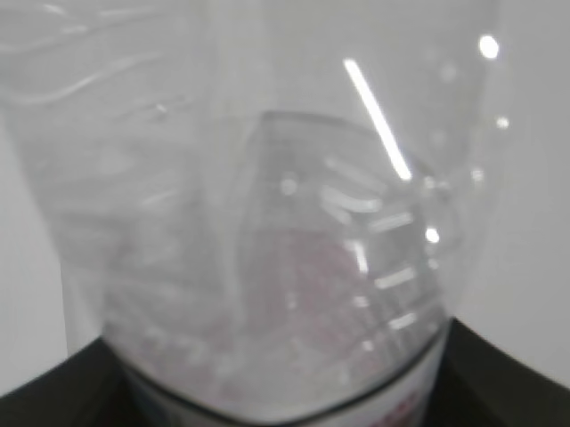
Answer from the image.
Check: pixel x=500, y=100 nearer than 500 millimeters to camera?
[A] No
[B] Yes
B

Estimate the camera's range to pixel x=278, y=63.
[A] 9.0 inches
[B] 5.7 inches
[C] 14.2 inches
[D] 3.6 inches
C

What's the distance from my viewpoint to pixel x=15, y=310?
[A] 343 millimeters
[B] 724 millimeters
A

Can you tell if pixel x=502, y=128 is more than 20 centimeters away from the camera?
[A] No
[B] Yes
B

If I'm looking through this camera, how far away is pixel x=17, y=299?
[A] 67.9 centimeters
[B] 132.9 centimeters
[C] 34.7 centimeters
C

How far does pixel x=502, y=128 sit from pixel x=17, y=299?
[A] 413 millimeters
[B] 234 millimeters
A

